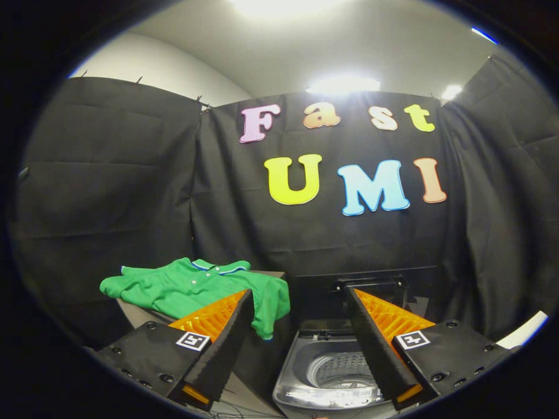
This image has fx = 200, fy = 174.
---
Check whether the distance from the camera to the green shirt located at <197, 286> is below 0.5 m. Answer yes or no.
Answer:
yes
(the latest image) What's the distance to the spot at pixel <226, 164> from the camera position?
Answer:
Measured from the camera, the spot at pixel <226, 164> is 1.166 m away.
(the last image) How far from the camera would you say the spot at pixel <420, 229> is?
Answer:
Seen from the camera, the spot at pixel <420, 229> lies at a depth of 0.852 m.
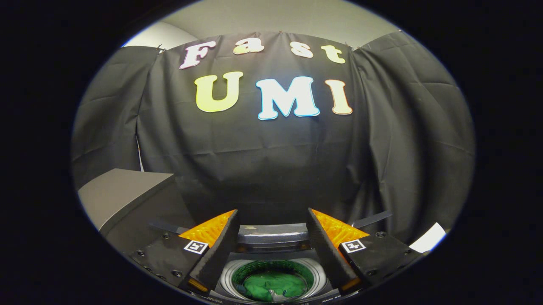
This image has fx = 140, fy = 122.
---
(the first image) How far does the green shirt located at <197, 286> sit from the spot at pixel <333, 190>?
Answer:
The Euclidean distance from the spot at pixel <333, 190> to the green shirt located at <197, 286> measures 0.886 m.
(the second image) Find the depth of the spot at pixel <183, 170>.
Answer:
The spot at pixel <183, 170> is at a depth of 0.797 m.
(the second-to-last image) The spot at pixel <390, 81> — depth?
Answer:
The spot at pixel <390, 81> appears at a camera distance of 1.884 m.
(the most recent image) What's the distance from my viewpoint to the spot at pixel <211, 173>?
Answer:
The spot at pixel <211, 173> appears at a camera distance of 0.825 m.
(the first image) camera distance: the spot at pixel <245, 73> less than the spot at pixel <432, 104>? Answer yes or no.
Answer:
no
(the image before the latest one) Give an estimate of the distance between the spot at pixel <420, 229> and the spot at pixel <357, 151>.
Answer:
The spot at pixel <420, 229> and the spot at pixel <357, 151> are 0.619 m apart.
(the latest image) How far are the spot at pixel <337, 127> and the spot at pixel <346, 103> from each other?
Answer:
From the spot at pixel <337, 127> to the spot at pixel <346, 103> it is 0.223 m.
